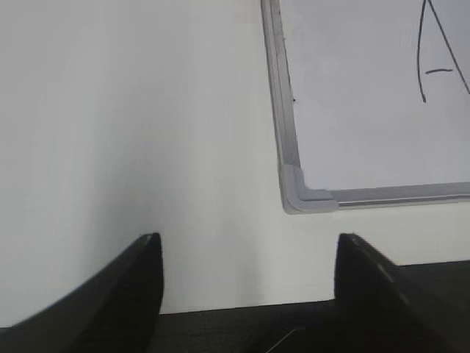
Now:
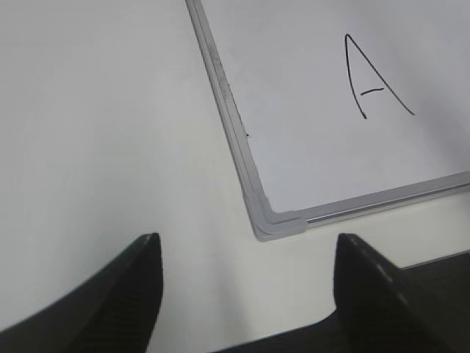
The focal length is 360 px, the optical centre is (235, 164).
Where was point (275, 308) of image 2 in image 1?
[290, 280]
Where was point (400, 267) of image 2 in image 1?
[421, 264]
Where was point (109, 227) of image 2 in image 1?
[143, 173]
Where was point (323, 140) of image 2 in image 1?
[373, 120]
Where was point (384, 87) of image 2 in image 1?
[453, 69]
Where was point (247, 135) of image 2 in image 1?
[293, 100]
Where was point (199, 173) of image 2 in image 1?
[237, 134]
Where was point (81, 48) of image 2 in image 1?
out of view
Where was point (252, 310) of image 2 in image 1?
[268, 278]
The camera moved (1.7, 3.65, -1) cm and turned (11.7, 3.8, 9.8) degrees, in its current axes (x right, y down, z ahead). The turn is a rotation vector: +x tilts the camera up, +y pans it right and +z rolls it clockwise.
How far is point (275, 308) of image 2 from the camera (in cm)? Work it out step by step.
Match in image 1: (290, 280)
Lens distortion: small
Without the rotation = (290, 280) rotated by (-11.7, -3.8, -9.8) degrees = (297, 356)
Shift in y = 356 - 308 = 48 px
Pixels from centre = 356 - 164 = 192 px
Depth = (focal length × move down - pixels from centre × move ahead) / shift = (360 × 3.65 - 192 × (-1)) / 48 = (1314 - (-192)) / 48 = 1506 / 48 = 31.4 cm
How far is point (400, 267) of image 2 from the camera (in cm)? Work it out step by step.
Match in image 1: (421, 264)
Lens distortion: small
Without the rotation = (421, 264) rotated by (-11.7, -3.8, -9.8) degrees = (425, 310)
Shift in y = 310 - 267 = 43 px
Pixels from centre = 310 - 164 = 146 px
Depth = (focal length × move down - pixels from centre × move ahead) / shift = (360 × 3.65 - 146 × (-1)) / 43 = (1314 - (-146)) / 43 = 1460 / 43 = 34.0 cm
